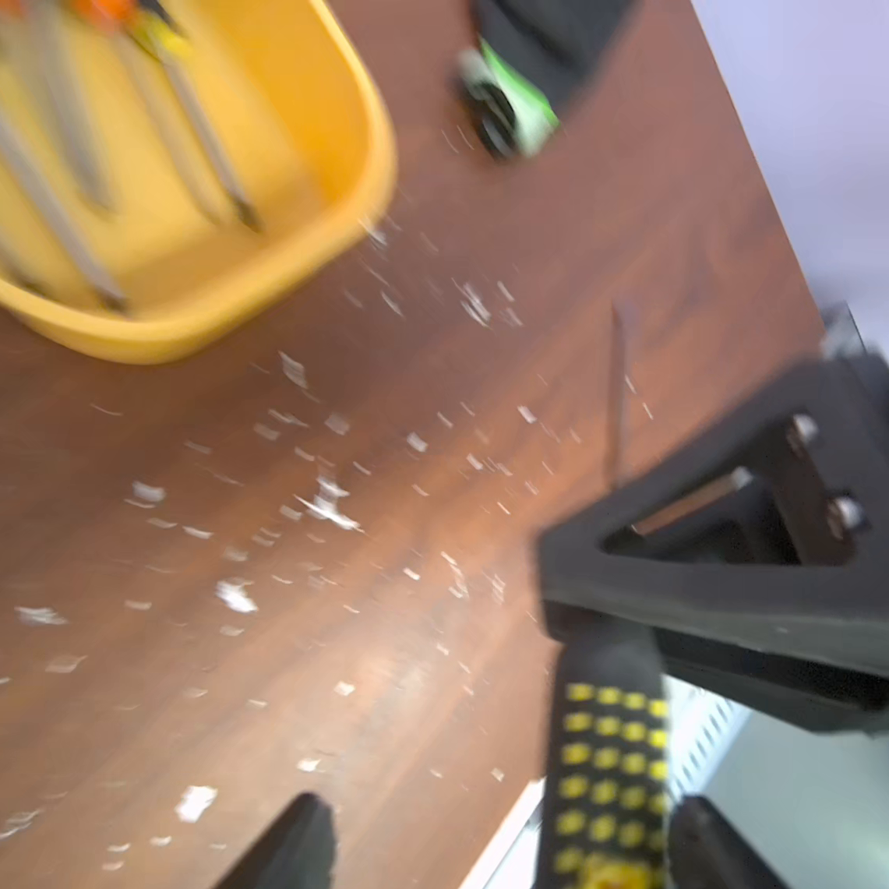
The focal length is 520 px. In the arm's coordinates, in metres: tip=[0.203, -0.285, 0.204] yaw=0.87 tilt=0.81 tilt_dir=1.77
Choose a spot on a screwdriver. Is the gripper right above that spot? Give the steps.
Screwdriver: at (612, 760)
Where the gripper would land: (281, 667)
Gap right in the image ≈ 0.018 m
Gap up in the image ≈ 0.006 m (measured parallel to the ground, though from here the point appears below the landing spot)
Image right, in the arm's axes = (cos(yaw), sin(yaw)) = (cos(0.87), sin(0.87)) = (0.645, 0.764)
Image up, in the arm's axes = (-sin(yaw), cos(yaw)) = (-0.764, 0.645)
Move = gap right × image right + gap up × image up = 0.018 × (0.645, 0.764) + 0.006 × (-0.764, 0.645) = (0.007, 0.018) m
Target = tip + move = (0.203, -0.285) + (0.007, 0.018) = (0.210, -0.267) m
Distance to move = √(0.007² + 0.018²) = 0.019 m
Lined up (within 0.02 m)? 0.019 < 0.02, so yes
